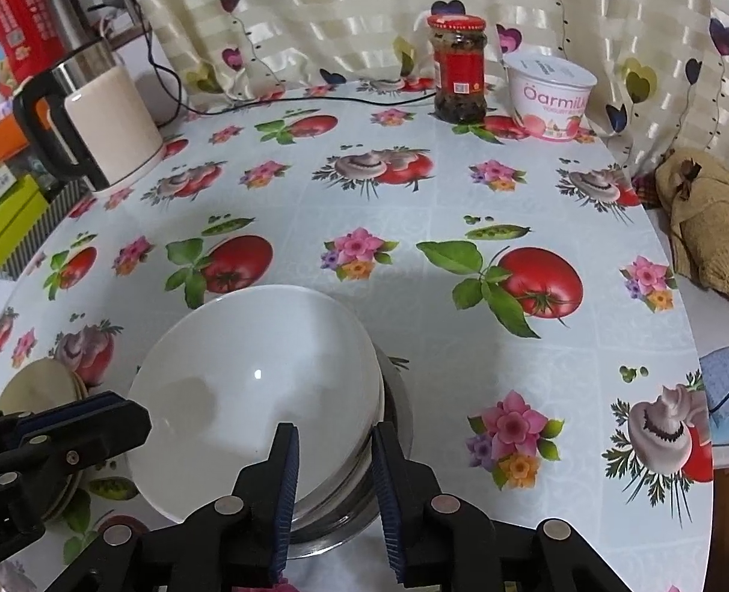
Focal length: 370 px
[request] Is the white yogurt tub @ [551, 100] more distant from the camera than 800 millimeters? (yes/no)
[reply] no
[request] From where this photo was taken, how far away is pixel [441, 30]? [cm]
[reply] 32.0 centimeters
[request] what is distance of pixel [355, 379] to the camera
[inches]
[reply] 5.5 inches
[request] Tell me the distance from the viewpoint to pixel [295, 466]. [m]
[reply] 0.098 meters
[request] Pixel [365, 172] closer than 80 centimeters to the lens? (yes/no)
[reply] yes
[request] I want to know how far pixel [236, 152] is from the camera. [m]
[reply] 0.439 meters
